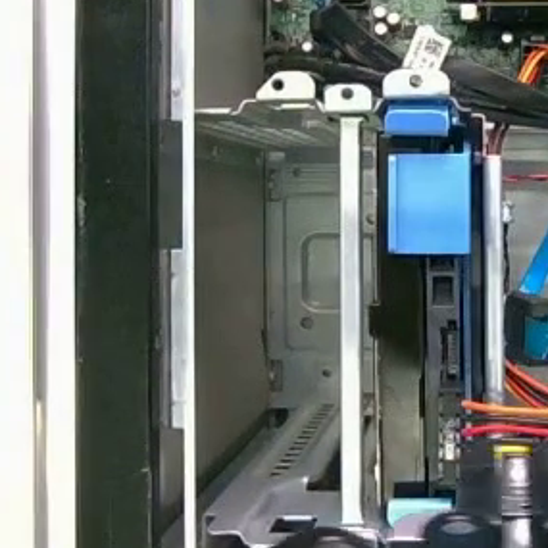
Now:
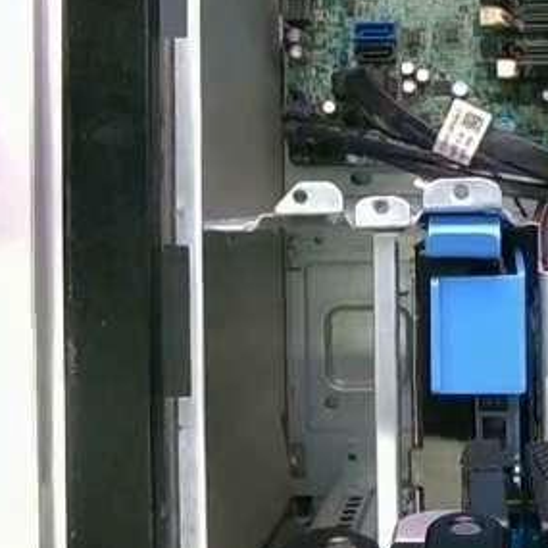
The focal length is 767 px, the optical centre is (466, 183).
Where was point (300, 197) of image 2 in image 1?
[278, 85]
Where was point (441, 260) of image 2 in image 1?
[397, 139]
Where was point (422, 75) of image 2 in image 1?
[392, 19]
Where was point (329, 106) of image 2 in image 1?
[307, 46]
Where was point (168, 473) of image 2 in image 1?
[162, 313]
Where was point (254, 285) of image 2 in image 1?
[237, 203]
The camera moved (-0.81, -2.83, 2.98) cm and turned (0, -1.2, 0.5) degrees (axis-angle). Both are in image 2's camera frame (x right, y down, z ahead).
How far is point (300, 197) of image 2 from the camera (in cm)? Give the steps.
In image 1: (278, 85)
Lens distortion: small
With the camera's turn undone = (278, 85) rotated by (0, 1.2, -0.5) degrees = (294, 87)
Parallax in y = 87 − 197 = -110 px
Pixels from centre = 87 − 183 = -96 px
Depth = (focal length × move down − pixels from centre × move ahead) / parallax = (767 × (-2.83) − (-96) × 2.98) / (-110) = (-2170.61 − (-286.08)) / (-110) = -1884.53 / (-110) = 17.1 cm
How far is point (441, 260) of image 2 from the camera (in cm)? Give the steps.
In image 1: (397, 139)
Lens distortion: small
With the camera's turn undone = (397, 139) rotated by (0, 1.2, -0.5) degrees = (413, 140)
Parallax in y = 140 − 260 = -120 px
Pixels from centre = 140 − 183 = -43 px
Depth = (focal length × move down − pixels from centre × move ahead) / parallax = (767 × (-2.83) − (-43) × 2.98) / (-120) = (-2170.61 − (-128.14)) / (-120) = -2042.47 / (-120) = 17.0 cm
